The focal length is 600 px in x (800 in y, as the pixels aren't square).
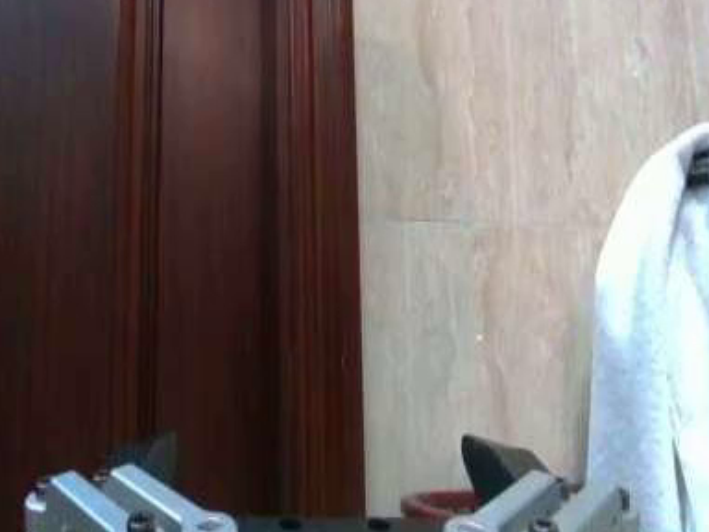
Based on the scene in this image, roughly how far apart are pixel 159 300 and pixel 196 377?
0.071m

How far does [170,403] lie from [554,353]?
38.5 centimetres

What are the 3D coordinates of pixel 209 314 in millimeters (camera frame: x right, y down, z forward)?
(-151, 39, 618)

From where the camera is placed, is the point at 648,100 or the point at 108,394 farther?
the point at 648,100

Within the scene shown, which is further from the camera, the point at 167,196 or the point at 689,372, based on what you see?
the point at 167,196

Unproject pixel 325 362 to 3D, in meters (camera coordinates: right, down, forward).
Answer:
(-0.027, 0.066, 0.546)

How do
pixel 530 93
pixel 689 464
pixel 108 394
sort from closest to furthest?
1. pixel 689 464
2. pixel 108 394
3. pixel 530 93

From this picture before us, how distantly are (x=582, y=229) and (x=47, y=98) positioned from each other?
1.842 feet

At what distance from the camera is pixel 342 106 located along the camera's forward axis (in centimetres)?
57.8

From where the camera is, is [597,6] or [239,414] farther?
[597,6]

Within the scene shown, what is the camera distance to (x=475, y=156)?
0.629m

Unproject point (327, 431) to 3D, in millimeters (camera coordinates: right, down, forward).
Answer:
(-25, 110, 538)

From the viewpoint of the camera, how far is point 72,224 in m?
0.587

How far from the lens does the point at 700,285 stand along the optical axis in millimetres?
522

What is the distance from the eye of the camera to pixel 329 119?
573 mm

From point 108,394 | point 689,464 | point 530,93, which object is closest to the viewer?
point 689,464

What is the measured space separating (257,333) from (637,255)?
0.356m

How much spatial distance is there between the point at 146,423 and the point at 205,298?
0.364 ft

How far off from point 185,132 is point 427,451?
0.348 meters

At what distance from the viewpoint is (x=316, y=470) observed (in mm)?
534

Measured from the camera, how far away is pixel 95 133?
23.76 inches

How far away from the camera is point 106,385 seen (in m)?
0.579

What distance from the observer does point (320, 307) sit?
21.75 inches
